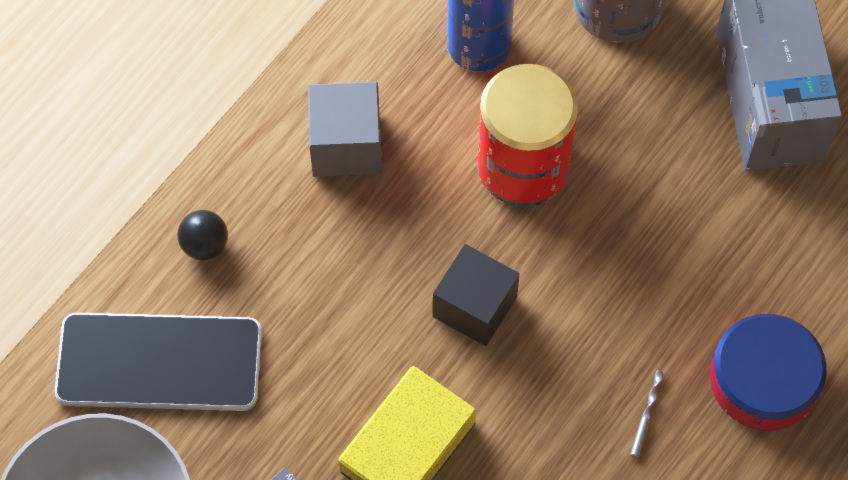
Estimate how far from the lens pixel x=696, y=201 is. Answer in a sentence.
Pixel x=696, y=201 sits about 1.62 meters away.
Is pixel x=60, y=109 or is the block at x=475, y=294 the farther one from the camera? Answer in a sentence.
Pixel x=60, y=109 is more distant.
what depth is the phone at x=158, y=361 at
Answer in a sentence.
That's 1.56 meters.
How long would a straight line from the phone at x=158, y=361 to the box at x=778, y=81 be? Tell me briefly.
0.53 meters or so.
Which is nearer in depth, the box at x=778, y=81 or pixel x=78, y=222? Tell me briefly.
The box at x=778, y=81.
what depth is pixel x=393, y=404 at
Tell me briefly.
1.52 meters, roughly.
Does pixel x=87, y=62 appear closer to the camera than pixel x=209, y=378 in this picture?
no
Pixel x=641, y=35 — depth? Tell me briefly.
Somewhere near 1.67 meters.
